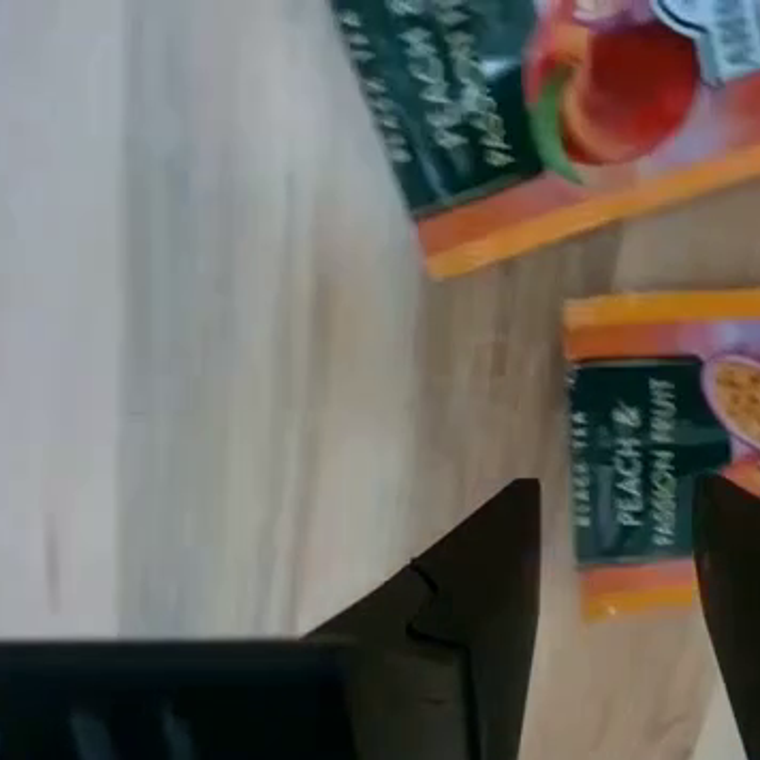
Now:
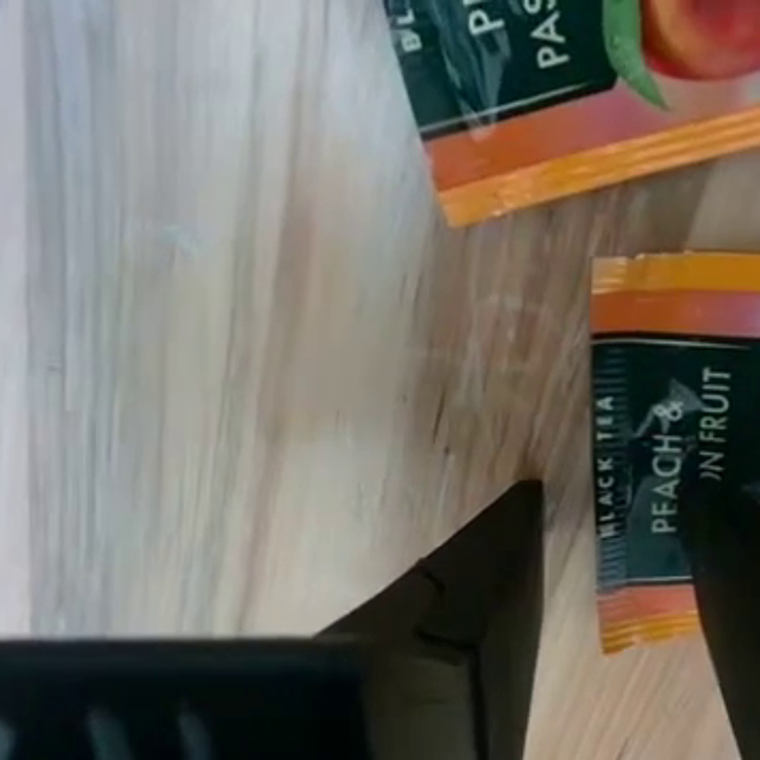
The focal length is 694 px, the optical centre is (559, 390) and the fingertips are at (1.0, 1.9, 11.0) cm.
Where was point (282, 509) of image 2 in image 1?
[321, 511]
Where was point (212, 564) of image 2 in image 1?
[265, 564]
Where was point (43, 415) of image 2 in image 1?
[129, 449]
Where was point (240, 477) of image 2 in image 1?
[286, 488]
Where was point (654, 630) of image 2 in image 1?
[626, 605]
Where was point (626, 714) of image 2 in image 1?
[608, 675]
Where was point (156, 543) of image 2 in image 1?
[221, 548]
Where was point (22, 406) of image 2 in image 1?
[115, 444]
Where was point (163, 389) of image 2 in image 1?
[227, 424]
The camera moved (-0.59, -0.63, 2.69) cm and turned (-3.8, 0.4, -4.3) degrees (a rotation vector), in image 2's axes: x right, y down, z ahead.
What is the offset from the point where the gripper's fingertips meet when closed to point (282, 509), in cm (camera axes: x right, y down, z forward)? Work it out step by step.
Same point in image 1: (321, 511)
Lens distortion: small
Corrected for the turn = (321, 511) rotated by (3.8, -0.4, 4.3) degrees = (311, 446)
Parallax in y = 446 - 509 = -63 px
Pixels from centre = 446 - 390 = 56 px
Depth = (focal length × move down - pixels from centre × move ahead) / parallax = (694 × (-0.63) - 56 × 2.69) / (-63) = (-437.22 - 150.64) / (-63) = -587.86 / (-63) = 9.3 cm
Right of the camera = (x - centre x) × depth / focal length = (282 - 559) × 9.3 / 694 = -3.7 cm
Down from the camera = (y - centre y) × depth / focal length = (509 - 390) × 9.3 / 694 = 1.6 cm
Offset = (right, down, depth) - fingertips = (-3.7, 1.6, 9.3) - (1.0, 1.9, 11.0) = (-4.7, -0.3, -1.7) cm
Between the fingers? maybe
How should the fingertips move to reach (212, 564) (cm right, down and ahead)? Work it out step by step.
Same point in image 1: (265, 564)
Lens distortion: small
Corrected for the turn = (265, 564) rotated by (3.8, -0.4, 4.3) degrees = (253, 494)
Parallax in y = 494 - 564 = -70 px
Pixels from centre = 494 - 390 = 104 px
Depth = (focal length × move down - pixels from centre × move ahead) / parallax = (694 × (-0.63) - 104 × 2.69) / (-70) = (-437.22 - 279.76) / (-70) = -716.98 / (-70) = 10.2 cm
Right of the camera = (x - centre x) × depth / focal length = (212 - 559) × 10.2 / 694 = -5.1 cm
Down from the camera = (y - centre y) × depth / focal length = (564 - 390) × 10.2 / 694 = 2.6 cm
Offset = (right, down, depth) - fingertips = (-5.1, 2.6, 10.2) - (1.0, 1.9, 11.0) = (-6.1, 0.7, -0.8) cm
Between the fingers? no
